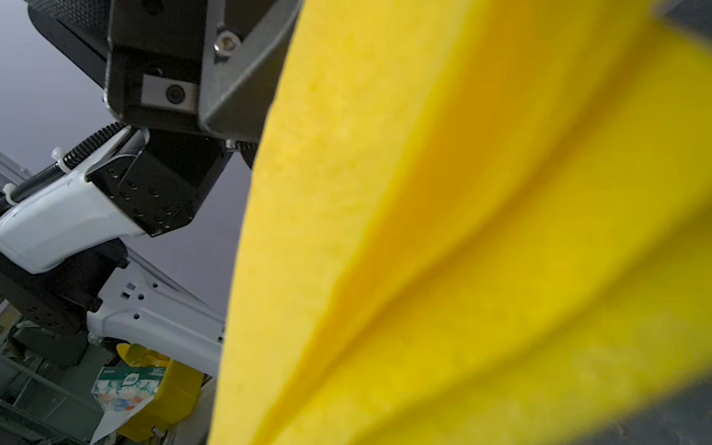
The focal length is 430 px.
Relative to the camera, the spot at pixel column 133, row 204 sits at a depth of 26 cm.
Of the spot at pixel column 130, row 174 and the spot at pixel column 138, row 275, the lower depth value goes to the spot at pixel column 130, row 174.
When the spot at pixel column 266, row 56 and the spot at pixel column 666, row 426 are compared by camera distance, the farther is the spot at pixel column 666, row 426.
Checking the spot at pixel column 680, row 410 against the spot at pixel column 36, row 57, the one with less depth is the spot at pixel column 680, row 410.
